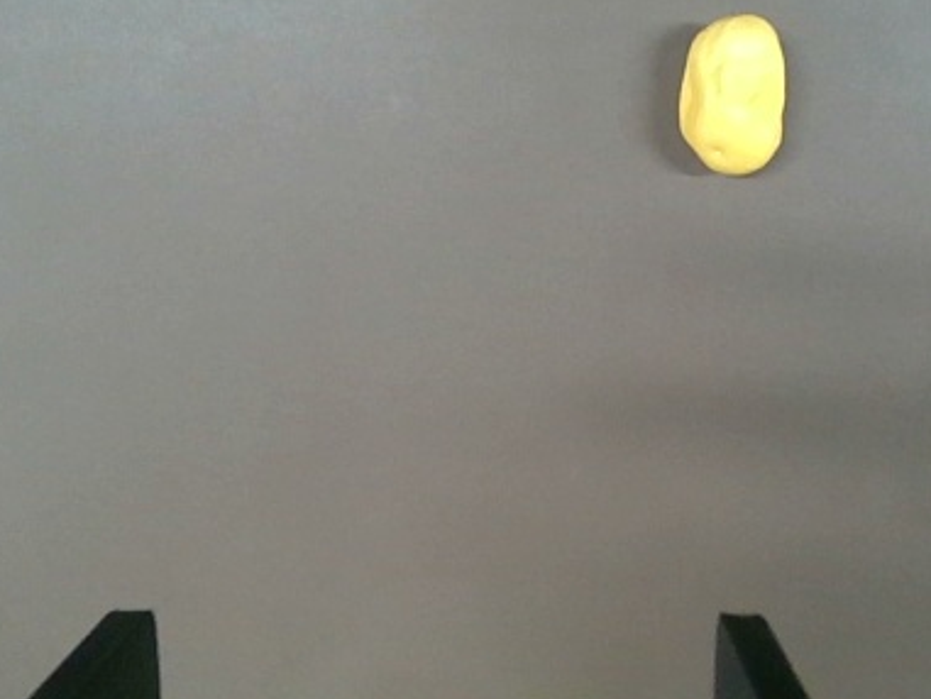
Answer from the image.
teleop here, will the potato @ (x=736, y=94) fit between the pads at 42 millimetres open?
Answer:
no
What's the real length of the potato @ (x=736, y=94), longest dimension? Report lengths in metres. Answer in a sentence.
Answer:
The object referred to as the potato @ (x=736, y=94) is roughly 0.087 metres long.
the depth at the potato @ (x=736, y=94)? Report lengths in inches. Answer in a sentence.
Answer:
The estimated depth of the potato @ (x=736, y=94) from the camera is 20.3 inches.
